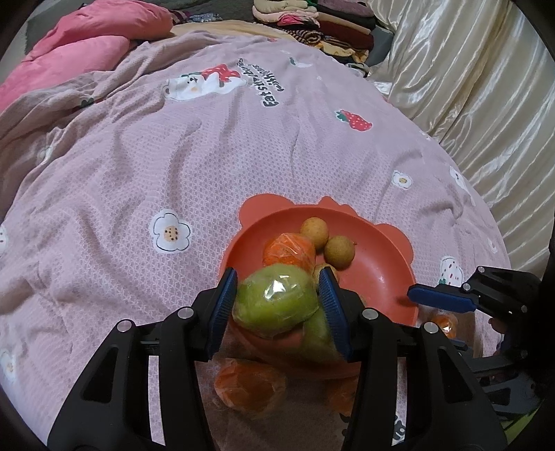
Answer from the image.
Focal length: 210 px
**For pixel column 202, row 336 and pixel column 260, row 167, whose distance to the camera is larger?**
pixel column 260, row 167

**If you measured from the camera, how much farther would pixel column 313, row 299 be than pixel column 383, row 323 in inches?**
1.9 inches

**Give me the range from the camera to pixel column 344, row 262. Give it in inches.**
6.5 inches

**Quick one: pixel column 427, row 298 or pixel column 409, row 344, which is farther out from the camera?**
pixel column 427, row 298

